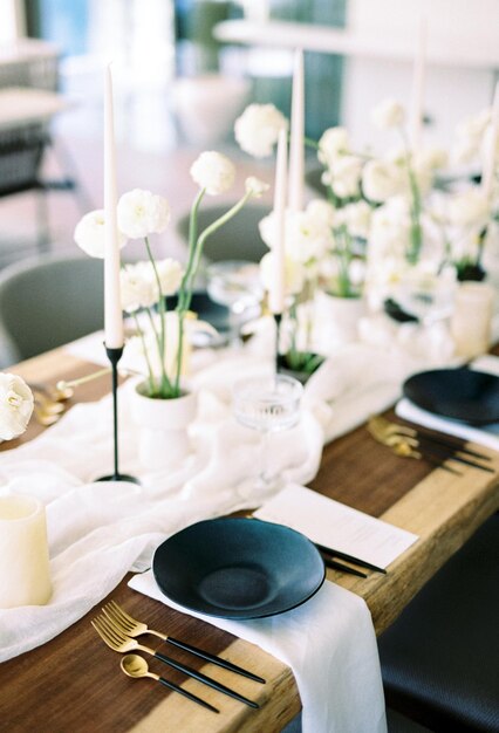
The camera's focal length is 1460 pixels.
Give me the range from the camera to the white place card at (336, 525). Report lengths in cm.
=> 168.8
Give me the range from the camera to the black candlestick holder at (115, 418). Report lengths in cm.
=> 171.4
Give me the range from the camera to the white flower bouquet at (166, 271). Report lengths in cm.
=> 176.2
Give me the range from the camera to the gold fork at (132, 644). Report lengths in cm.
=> 148.0
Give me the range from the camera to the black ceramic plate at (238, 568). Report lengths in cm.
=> 158.5
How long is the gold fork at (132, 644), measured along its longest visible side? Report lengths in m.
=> 0.193
